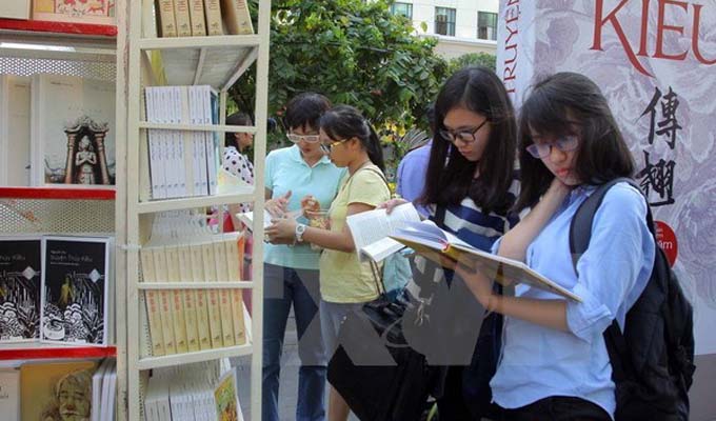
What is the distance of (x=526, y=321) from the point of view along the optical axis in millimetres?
1576

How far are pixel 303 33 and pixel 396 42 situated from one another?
34.7 inches

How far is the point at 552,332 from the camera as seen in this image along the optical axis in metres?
1.53

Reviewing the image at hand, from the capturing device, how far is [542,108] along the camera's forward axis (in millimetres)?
1523

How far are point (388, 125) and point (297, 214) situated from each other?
3591 mm

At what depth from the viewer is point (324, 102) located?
3043 mm

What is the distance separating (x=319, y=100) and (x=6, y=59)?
4.38 feet

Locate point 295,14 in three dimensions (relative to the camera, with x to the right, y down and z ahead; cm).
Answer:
(-52, -164, 573)

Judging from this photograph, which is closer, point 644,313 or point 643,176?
point 644,313

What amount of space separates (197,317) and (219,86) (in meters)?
0.96

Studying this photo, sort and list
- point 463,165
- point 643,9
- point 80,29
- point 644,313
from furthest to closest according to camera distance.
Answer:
point 643,9 > point 463,165 > point 80,29 > point 644,313

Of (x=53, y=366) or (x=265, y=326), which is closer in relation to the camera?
(x=53, y=366)

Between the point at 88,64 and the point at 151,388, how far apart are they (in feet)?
3.22

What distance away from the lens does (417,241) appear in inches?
59.1

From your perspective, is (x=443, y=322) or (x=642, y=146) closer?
(x=443, y=322)

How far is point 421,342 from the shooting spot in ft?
6.15

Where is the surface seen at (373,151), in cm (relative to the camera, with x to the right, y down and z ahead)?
(6, -25, 291)

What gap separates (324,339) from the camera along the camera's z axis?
2920 mm

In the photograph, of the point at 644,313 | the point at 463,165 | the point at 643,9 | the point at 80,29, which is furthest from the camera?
the point at 643,9

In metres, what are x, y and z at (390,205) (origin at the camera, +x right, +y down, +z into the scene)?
(0.11, -0.02, 2.36)

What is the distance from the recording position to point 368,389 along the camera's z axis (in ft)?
6.25

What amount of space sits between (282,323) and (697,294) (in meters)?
1.89

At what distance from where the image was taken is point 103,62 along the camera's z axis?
80.7 inches
